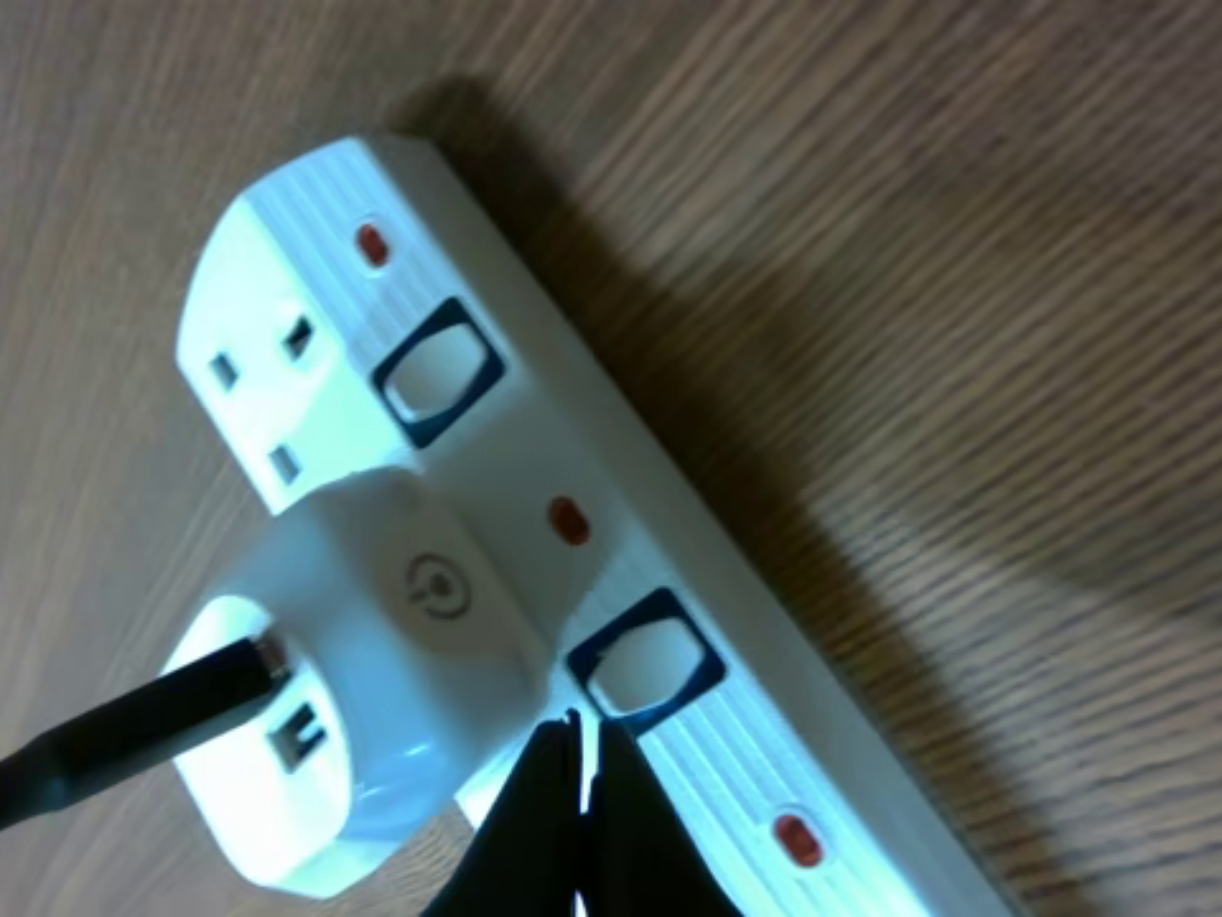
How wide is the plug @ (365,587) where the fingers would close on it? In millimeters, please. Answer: 42
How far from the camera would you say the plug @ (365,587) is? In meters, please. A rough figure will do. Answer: 0.10
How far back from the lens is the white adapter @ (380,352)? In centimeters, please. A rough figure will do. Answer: 13
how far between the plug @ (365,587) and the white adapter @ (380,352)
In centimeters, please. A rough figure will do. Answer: 5
